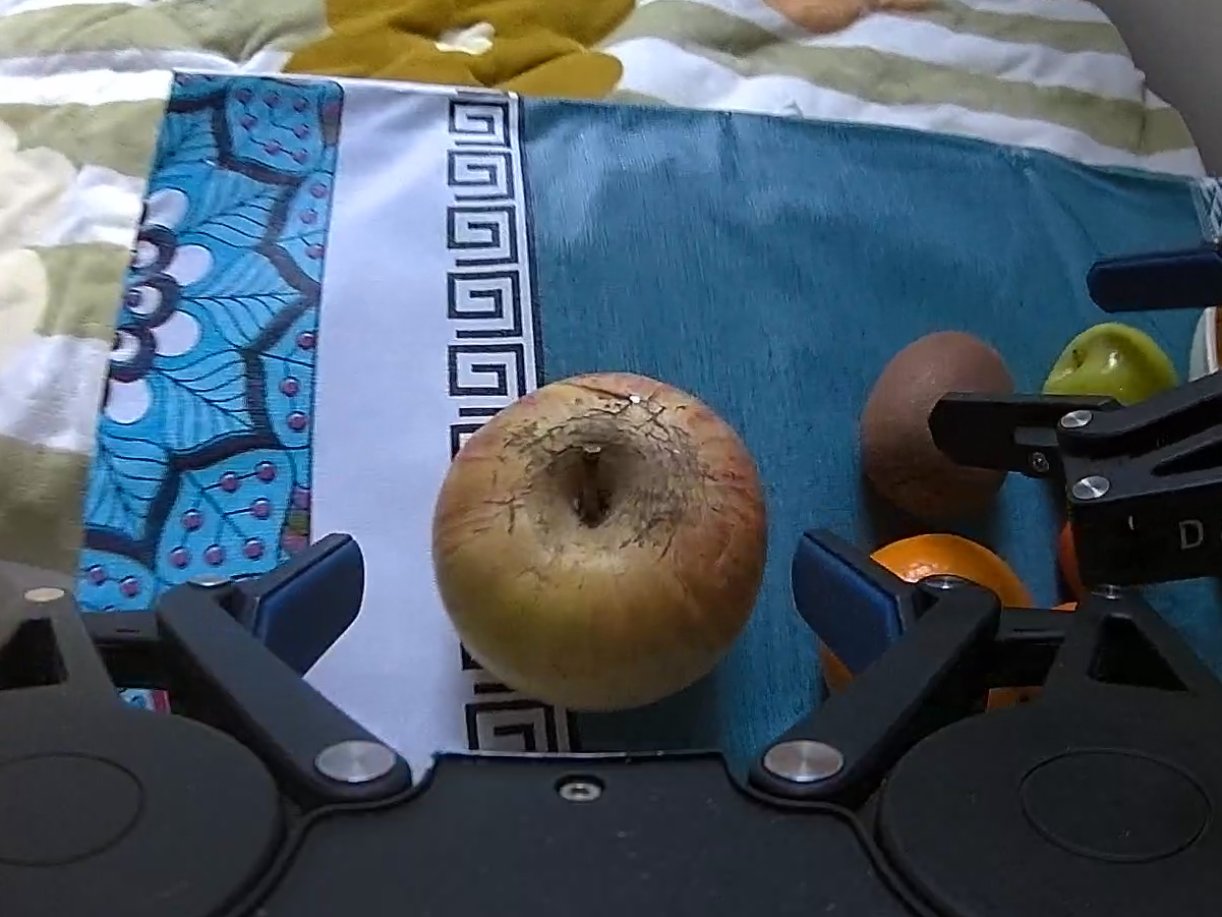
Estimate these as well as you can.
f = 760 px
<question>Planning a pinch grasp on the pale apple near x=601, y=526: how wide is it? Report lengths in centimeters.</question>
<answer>6.3</answer>
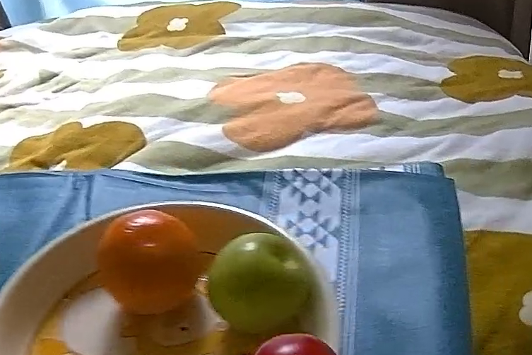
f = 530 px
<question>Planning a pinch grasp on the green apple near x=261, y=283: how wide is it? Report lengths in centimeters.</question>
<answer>5.5</answer>
